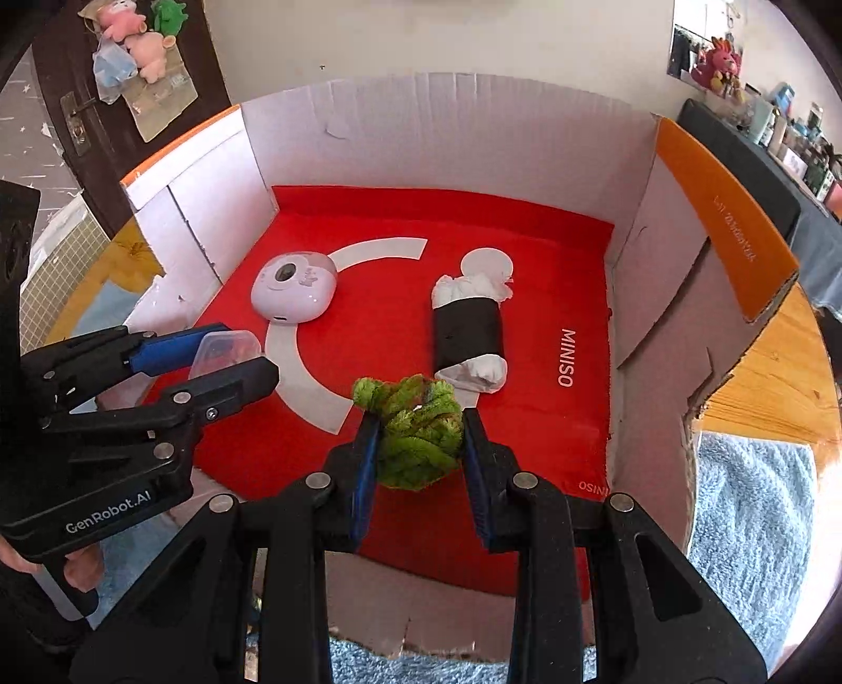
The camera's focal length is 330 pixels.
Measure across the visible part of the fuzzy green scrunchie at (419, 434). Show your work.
Actual size ≈ 3.8 cm
Edge pixels: (399, 380), (432, 484)
Size in pixels = sqrt((432 - 399)^2 + (484 - 380)^2) = 109 px
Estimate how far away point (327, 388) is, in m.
0.15
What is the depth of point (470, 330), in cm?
14.6
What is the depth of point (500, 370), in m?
0.13
